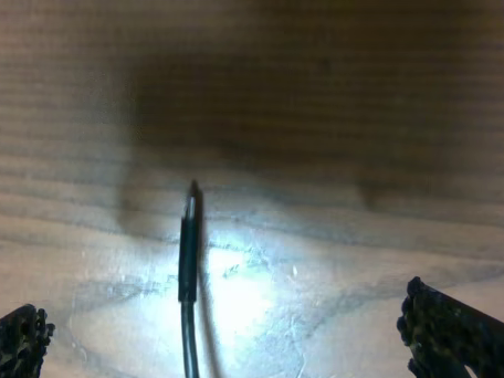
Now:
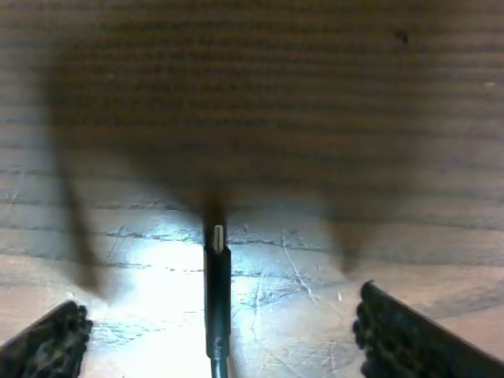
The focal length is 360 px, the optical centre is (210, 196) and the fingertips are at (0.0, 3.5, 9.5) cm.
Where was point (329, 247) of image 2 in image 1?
[283, 226]
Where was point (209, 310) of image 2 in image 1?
[181, 260]
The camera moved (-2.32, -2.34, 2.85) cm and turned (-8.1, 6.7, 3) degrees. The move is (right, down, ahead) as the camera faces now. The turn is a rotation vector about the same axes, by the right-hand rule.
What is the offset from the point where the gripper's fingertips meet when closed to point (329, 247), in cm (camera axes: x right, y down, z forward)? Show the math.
Same point in image 1: (283, 226)
Lens distortion: small
With the camera's turn undone = (283, 226) rotated by (8.1, -6.7, -3) degrees = (240, 172)
Parallax in x = 240 - 329 = -89 px
Pixels from centre = 240 - 210 = 30 px
Depth = (focal length * move right - pixels from centre * move ahead) / parallax = (360 * (-2.32) - 30 * 2.85) / (-89) = (-835.2 - 85.5) / (-89) = -920.7 / (-89) = 10.3 cm
Right of the camera = (x - centre x) * depth / focal length = (329 - 210) * 10.3 / 360 = 3.4 cm
Down from the camera = (y - centre y) * depth / focal length = (247 - 196) * 10.3 / 360 = 1.5 cm
From the fingertips = (right, down, depth) - fingertips = (3.4, 1.5, 10.3) - (0.0, 3.5, 9.5) = (3.4, -2.0, 0.8) cm
Between the fingers? no
